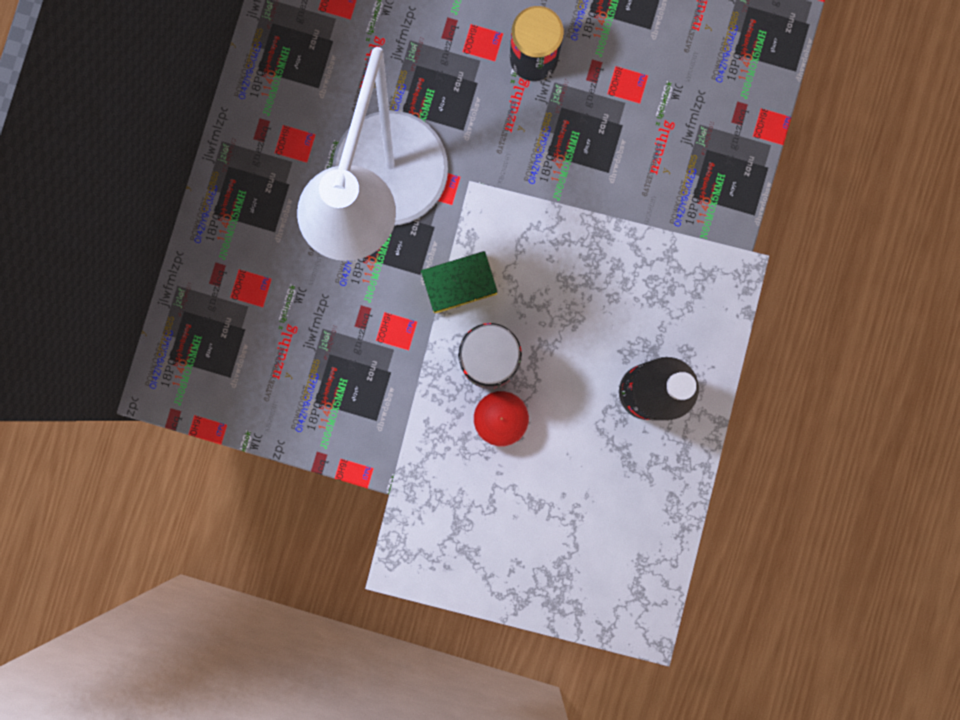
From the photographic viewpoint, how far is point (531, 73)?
1649 millimetres

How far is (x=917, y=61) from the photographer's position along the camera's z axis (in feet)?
8.334

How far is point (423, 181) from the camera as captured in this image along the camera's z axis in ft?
5.469

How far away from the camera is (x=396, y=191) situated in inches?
65.61

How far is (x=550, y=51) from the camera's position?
157.1 centimetres

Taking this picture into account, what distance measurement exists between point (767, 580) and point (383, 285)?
1206mm

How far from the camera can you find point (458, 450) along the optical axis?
5.467 feet

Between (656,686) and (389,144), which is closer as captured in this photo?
(389,144)

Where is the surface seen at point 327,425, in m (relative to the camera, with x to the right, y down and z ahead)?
(-0.205, 0.088, 1.670)

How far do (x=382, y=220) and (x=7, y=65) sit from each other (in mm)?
399

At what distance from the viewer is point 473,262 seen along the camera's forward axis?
1647mm

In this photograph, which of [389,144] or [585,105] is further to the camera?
[585,105]

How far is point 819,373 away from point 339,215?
150.8 centimetres

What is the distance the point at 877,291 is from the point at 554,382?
111.6cm

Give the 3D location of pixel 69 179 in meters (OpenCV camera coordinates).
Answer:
(-0.420, -0.185, 1.272)

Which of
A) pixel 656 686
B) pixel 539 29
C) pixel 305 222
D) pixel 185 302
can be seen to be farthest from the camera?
pixel 656 686

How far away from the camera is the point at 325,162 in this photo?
1.687 meters

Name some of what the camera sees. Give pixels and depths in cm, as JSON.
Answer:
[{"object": "bottle", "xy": [659, 389], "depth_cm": 143.4}, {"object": "jar", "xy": [489, 355], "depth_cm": 152.4}]
